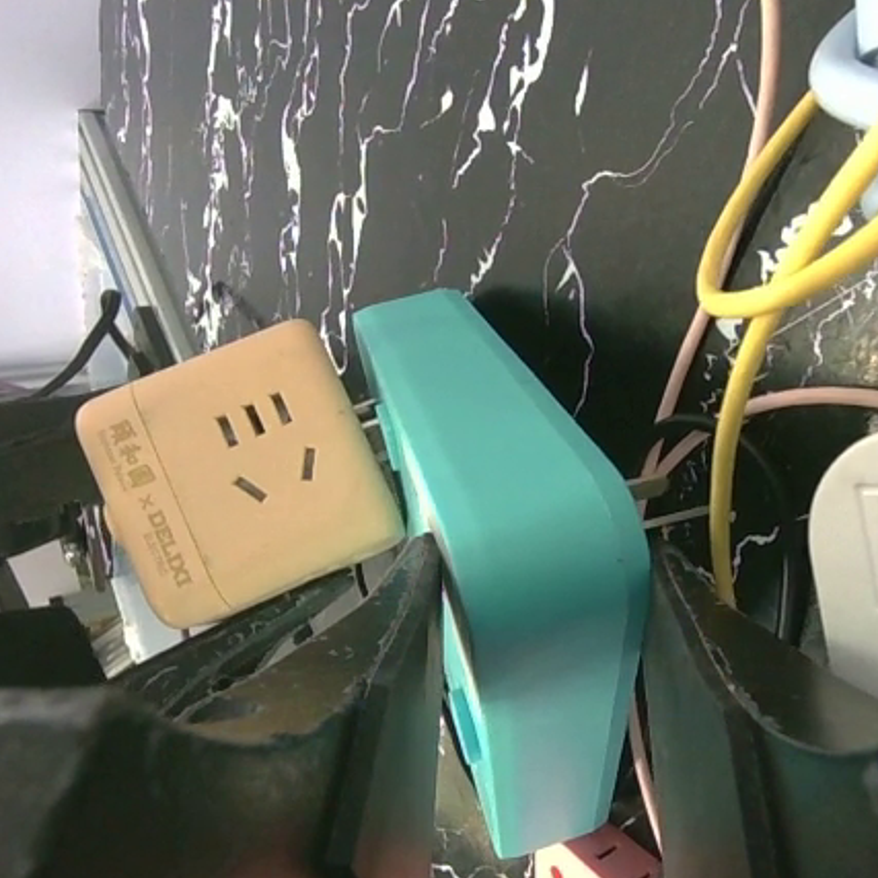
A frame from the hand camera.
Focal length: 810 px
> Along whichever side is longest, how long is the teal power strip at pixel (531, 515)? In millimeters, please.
In real life, the teal power strip at pixel (531, 515) is about 131 millimeters long.
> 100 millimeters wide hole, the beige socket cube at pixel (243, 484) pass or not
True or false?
True
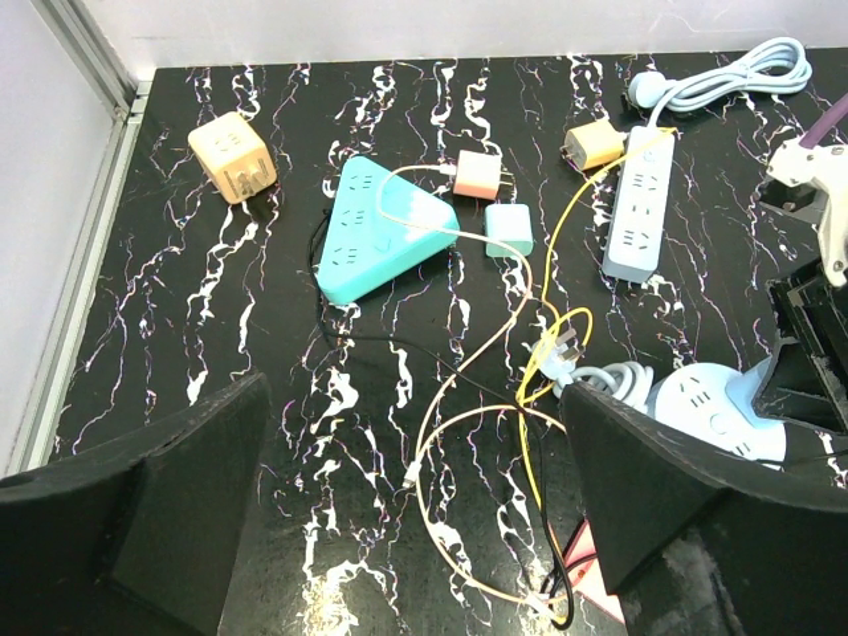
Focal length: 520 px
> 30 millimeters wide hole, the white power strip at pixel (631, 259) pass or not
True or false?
False
